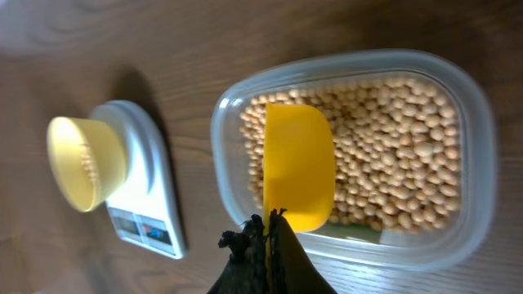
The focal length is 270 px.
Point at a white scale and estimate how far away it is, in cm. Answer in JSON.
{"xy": [142, 207], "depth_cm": 36.4}
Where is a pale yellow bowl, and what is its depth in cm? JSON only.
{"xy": [66, 142], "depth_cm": 35.2}
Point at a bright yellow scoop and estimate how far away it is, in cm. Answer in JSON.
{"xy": [298, 152], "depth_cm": 11.7}
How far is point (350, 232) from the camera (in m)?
0.170
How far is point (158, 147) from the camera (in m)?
0.328
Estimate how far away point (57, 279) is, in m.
0.725
